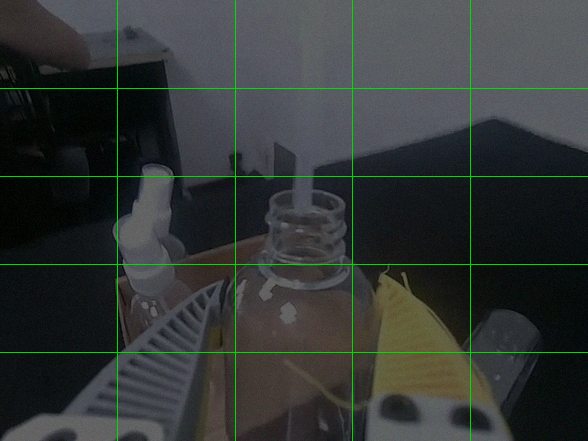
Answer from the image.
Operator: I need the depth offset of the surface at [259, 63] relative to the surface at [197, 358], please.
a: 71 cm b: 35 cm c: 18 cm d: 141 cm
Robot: d
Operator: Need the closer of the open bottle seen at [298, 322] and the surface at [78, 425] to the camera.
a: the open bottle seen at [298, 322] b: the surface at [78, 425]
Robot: b
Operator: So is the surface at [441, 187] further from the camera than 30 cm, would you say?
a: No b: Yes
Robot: b
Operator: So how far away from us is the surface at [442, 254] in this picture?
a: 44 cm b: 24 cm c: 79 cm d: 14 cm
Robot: a
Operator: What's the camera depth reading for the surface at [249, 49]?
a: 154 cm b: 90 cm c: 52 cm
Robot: a
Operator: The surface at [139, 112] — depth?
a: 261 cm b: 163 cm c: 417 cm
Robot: b
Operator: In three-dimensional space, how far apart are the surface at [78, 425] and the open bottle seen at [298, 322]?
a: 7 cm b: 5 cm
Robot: b
